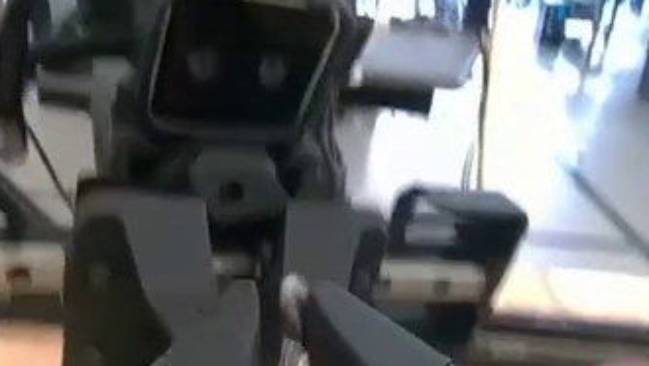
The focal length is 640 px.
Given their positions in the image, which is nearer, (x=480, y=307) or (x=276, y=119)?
(x=276, y=119)

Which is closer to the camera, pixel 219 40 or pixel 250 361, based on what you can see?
pixel 250 361

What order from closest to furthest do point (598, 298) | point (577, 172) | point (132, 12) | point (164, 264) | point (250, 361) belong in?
point (250, 361)
point (164, 264)
point (132, 12)
point (598, 298)
point (577, 172)

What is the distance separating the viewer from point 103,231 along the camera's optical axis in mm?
138

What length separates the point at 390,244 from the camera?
196 millimetres

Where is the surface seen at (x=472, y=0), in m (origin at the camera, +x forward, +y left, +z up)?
(1.224, -0.261, 0.327)

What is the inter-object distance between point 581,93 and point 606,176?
1740mm

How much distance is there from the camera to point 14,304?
161 millimetres

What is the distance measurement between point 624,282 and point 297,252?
0.64 m

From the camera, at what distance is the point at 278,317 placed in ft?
0.48

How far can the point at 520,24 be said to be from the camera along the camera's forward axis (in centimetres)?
535.5

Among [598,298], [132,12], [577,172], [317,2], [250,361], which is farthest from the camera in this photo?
[577,172]

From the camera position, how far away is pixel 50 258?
0.15 metres

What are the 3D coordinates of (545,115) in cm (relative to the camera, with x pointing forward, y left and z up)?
(460.9, -147.0, 44.9)

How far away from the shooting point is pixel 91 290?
14.2cm

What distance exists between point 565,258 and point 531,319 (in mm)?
2179

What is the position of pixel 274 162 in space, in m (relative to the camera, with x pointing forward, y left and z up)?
(0.182, 0.015, 0.006)

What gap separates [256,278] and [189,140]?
1.65 inches

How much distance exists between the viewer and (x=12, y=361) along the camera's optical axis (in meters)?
0.48

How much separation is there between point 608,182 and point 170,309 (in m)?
3.66

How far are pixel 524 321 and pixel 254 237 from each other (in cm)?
47.0

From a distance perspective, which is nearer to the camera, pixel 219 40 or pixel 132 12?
pixel 219 40

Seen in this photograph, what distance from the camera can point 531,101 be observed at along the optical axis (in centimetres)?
486.4
